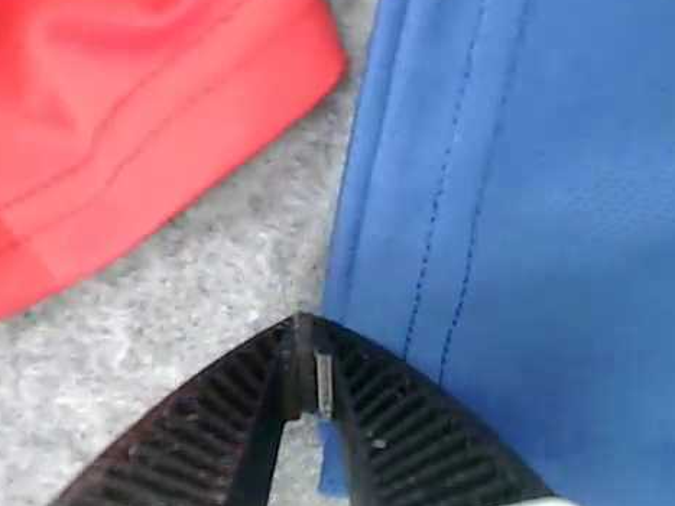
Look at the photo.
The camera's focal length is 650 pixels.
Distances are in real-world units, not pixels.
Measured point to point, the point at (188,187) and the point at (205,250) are 18 millimeters apart.
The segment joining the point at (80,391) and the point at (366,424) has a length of 66 millimeters.
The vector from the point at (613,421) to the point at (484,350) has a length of 28 millimeters.
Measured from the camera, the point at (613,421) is 122 millimeters away.
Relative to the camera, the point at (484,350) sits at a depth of 120 millimeters.
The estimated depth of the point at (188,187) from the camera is 110 millimeters.
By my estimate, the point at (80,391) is 132 millimeters from the camera.
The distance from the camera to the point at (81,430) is 135 millimeters.
